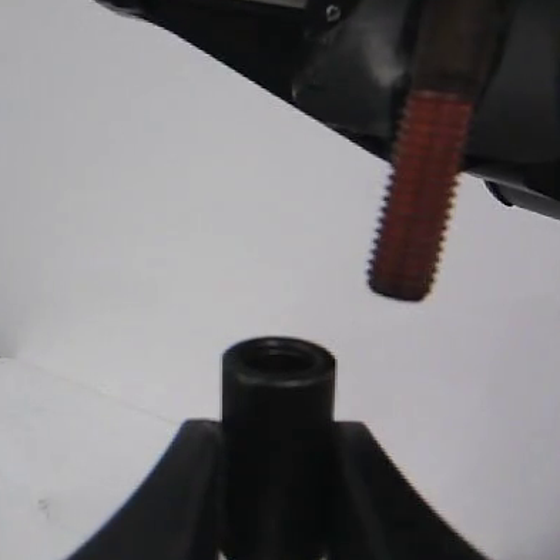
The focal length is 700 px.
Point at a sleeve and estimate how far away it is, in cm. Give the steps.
Position in the image: (280, 453)
Opposite edges: (224, 457), (335, 457)
Size in the image = 335 - 224 = 111 px
Actual size ≈ 1.7 cm
Distance = focal length * actual size / size in the image = 700 * 1.7 / 111 = 10.7 cm
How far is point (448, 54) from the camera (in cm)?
9.1
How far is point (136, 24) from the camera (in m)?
0.674
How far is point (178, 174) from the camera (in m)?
0.704
